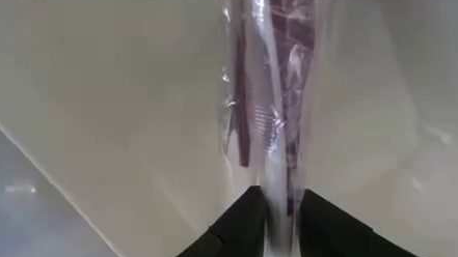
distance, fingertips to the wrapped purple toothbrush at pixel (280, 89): 3.8 cm.
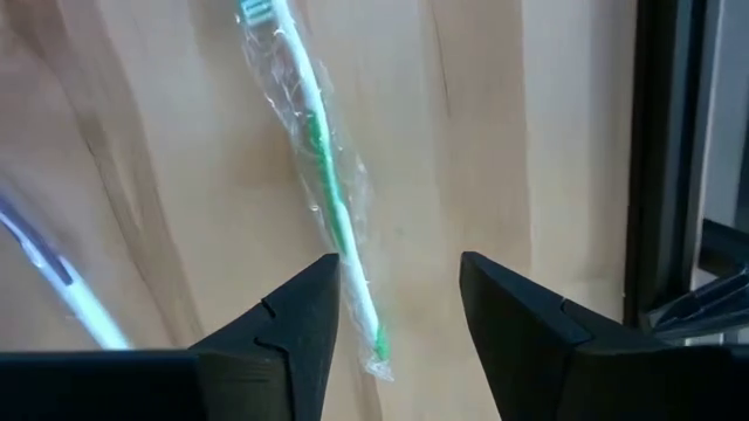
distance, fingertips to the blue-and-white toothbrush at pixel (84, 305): 14.0 cm.
